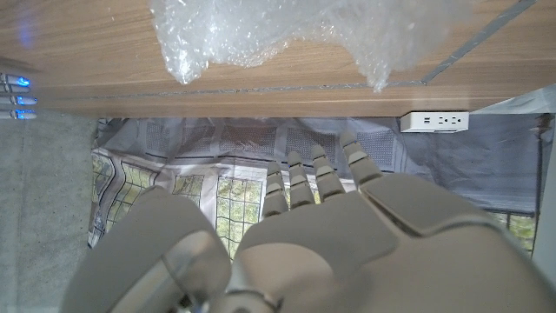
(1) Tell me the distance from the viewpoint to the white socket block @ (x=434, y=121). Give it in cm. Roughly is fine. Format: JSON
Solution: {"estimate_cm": 52}
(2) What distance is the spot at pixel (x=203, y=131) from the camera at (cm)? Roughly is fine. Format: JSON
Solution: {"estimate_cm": 75}
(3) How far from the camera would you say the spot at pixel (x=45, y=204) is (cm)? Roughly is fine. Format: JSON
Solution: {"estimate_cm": 76}
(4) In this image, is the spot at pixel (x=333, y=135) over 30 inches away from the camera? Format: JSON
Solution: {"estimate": false}
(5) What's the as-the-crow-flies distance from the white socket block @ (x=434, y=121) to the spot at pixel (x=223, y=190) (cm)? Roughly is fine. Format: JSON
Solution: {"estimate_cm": 65}
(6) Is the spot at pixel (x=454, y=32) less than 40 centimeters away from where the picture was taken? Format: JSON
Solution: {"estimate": true}
